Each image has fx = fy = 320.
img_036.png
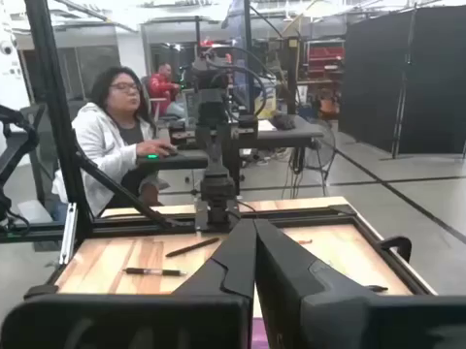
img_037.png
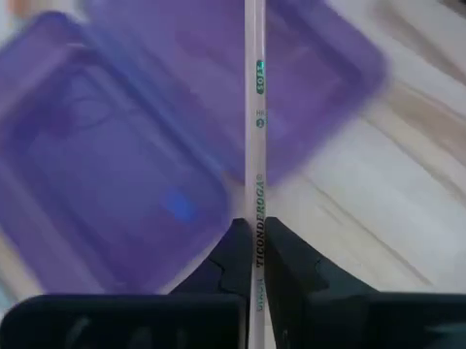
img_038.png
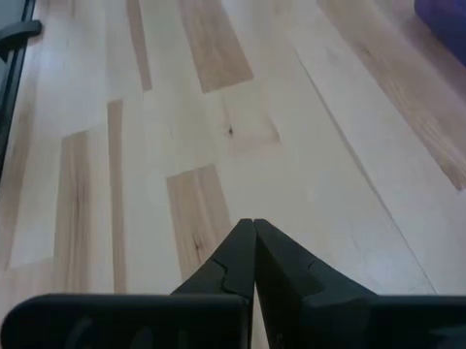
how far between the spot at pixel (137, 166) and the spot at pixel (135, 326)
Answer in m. 0.22m.
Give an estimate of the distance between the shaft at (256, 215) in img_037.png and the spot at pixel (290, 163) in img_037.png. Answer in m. 0.12m.
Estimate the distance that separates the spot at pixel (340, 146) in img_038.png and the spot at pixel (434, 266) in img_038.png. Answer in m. 0.09m.
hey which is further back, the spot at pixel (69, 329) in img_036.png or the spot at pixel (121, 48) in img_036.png The spot at pixel (121, 48) in img_036.png.
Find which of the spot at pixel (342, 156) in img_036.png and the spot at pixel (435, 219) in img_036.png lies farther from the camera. The spot at pixel (342, 156) in img_036.png.
